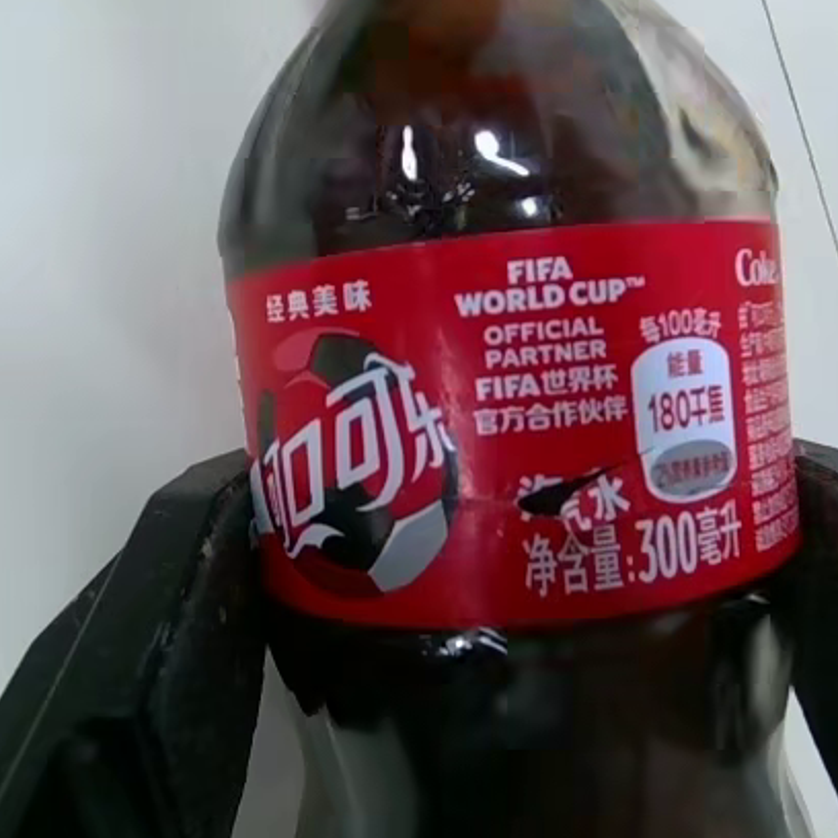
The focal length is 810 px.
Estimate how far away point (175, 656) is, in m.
0.062
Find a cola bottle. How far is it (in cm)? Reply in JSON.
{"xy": [498, 243], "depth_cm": 6.7}
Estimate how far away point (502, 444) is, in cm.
6.7
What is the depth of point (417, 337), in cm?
6.8
